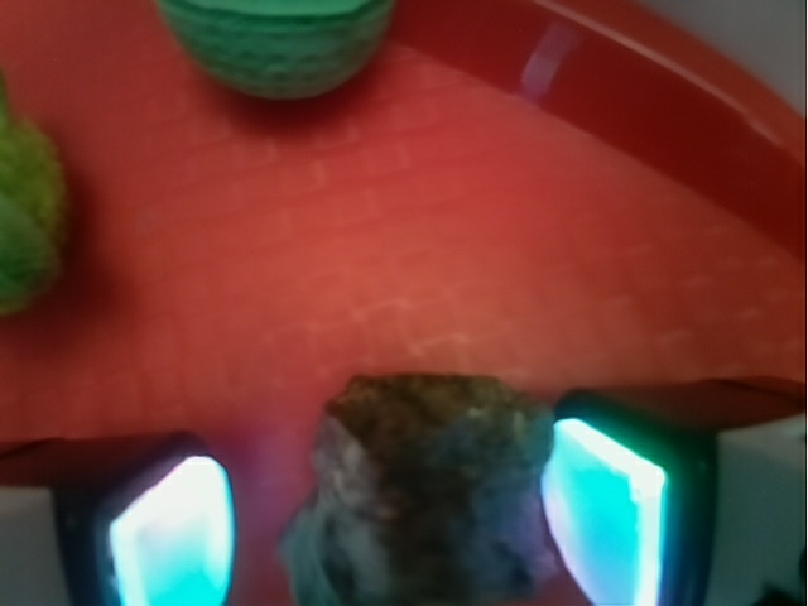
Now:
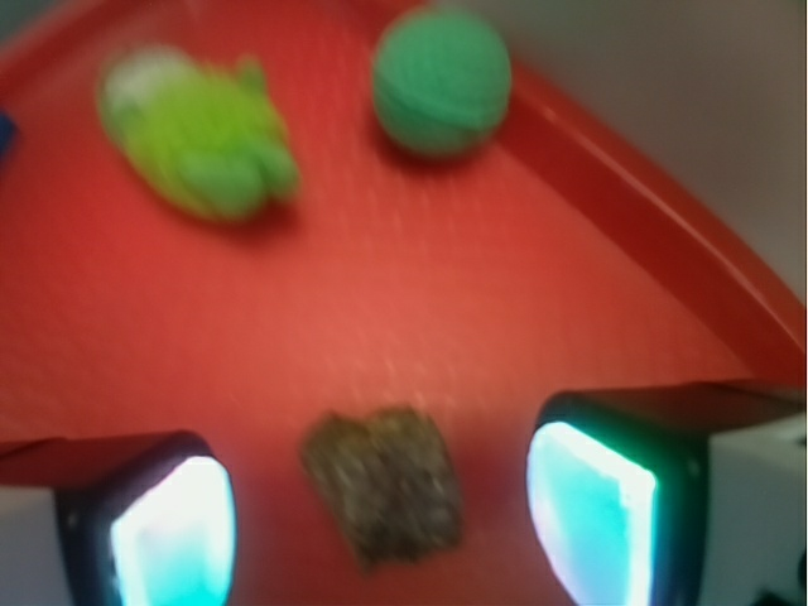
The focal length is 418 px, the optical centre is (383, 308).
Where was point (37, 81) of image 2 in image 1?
out of view
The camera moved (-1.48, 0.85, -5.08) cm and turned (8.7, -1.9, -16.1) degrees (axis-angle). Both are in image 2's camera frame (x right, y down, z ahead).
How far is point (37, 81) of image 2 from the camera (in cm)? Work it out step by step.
Same point in image 1: out of view, so can't triangulate
Depth ≈ 14.8 cm
